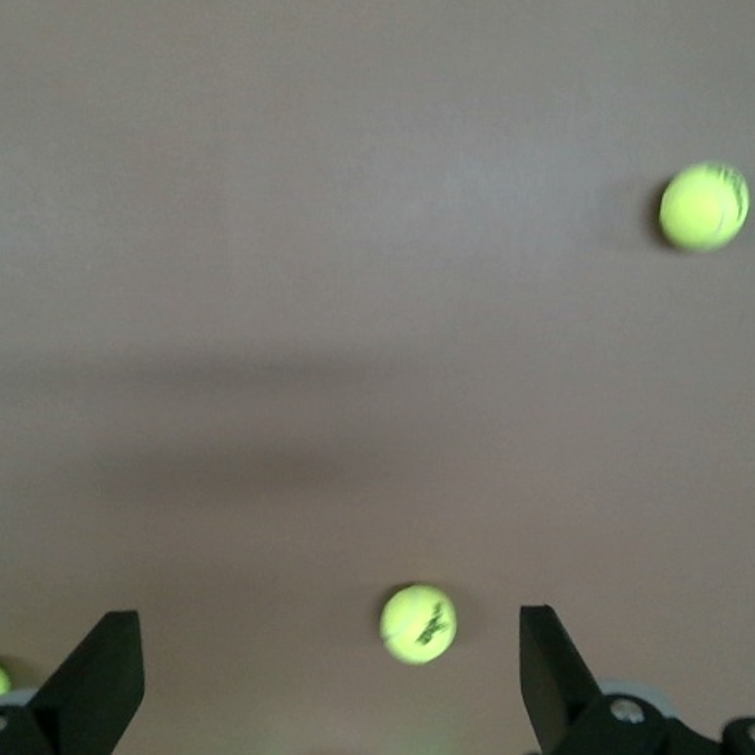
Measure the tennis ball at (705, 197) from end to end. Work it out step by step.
Real size ≈ 7.2 cm
Endpoints: (705, 163), (705, 251)
Size in the image = 251 − 163 = 88 px
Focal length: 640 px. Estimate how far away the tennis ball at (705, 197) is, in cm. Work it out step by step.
Depth = focal length × real size / size in the image = 640 × 7.2 / 88 = 52.4 cm
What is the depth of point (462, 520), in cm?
63.5
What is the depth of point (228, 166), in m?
0.576
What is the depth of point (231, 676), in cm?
67.5
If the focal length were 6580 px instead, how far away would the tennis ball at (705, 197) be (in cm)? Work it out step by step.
Depth = focal length × real size / size in the image = 6580 × 7.2 / 88 = 538.4 cm
